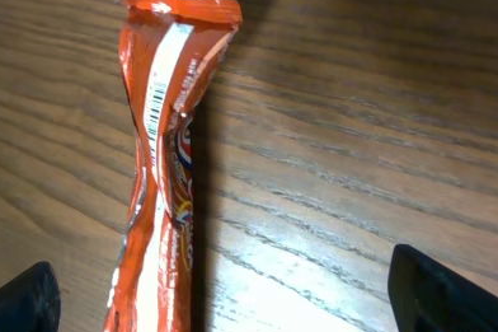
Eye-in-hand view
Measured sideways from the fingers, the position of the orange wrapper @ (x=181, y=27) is 1.1 cm left.
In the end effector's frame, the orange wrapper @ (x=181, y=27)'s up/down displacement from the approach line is 4.7 cm up.
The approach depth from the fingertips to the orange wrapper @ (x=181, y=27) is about 7.4 cm.
